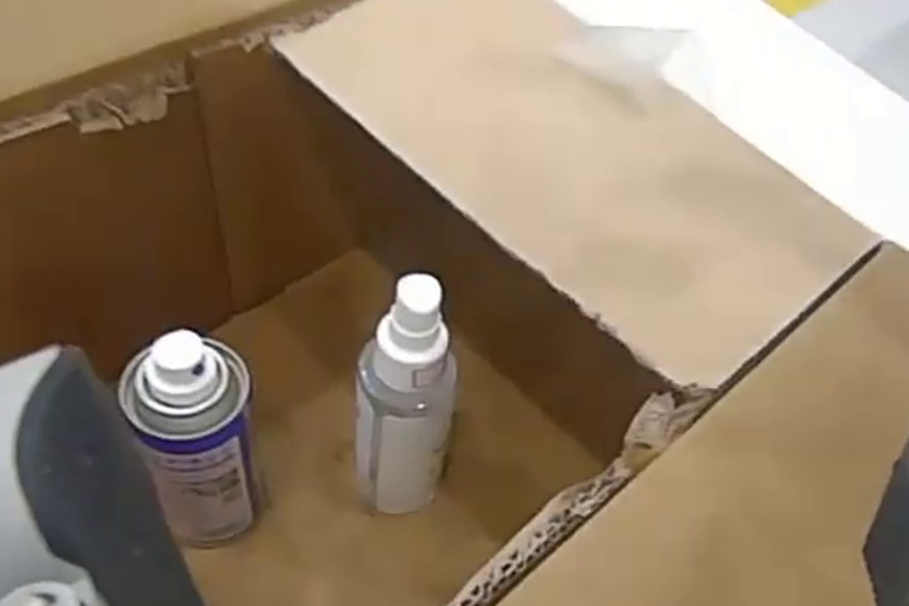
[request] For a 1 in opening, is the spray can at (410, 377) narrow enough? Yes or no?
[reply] no
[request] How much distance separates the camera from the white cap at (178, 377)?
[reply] 27.8 cm
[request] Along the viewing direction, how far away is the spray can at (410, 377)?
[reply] 30.0 cm
